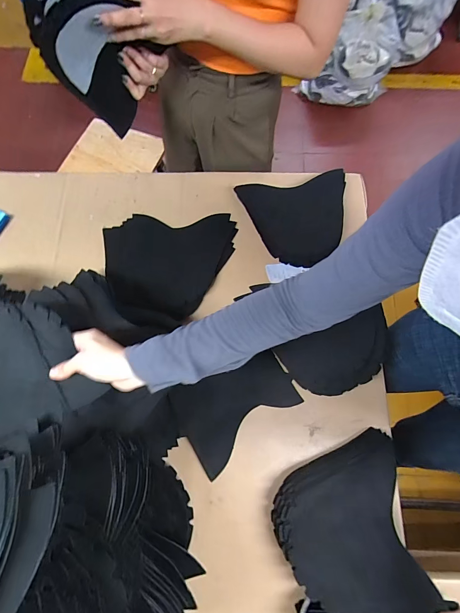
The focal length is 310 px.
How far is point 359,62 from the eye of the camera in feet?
5.03

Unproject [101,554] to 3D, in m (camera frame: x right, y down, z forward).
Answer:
(-0.123, 0.237, 0.294)

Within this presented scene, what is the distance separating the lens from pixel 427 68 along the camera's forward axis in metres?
1.77

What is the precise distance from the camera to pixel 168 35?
1.567 feet

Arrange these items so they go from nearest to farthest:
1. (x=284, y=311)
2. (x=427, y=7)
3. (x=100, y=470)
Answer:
(x=100, y=470), (x=284, y=311), (x=427, y=7)

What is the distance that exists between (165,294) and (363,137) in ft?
5.32

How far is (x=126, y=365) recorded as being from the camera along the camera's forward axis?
0.40m

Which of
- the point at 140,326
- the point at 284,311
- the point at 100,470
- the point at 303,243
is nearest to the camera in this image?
the point at 100,470

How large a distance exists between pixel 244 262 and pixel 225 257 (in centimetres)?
4.4

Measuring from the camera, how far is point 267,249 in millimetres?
695

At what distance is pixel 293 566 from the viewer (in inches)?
19.68

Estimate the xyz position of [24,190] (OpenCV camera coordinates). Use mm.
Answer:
(-501, -284, 763)

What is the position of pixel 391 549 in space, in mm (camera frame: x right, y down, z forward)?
(259, 393, 505)

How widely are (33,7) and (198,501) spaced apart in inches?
31.87

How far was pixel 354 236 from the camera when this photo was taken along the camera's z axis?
1.057 feet

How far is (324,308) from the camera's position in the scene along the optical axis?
1.236 ft

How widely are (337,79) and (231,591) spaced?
2.03m

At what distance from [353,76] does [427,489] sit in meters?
1.86

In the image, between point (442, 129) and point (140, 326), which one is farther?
point (442, 129)

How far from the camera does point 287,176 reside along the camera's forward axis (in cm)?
76.5

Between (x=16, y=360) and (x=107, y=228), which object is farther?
(x=107, y=228)

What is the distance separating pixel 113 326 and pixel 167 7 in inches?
18.38

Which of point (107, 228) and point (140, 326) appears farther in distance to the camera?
point (107, 228)
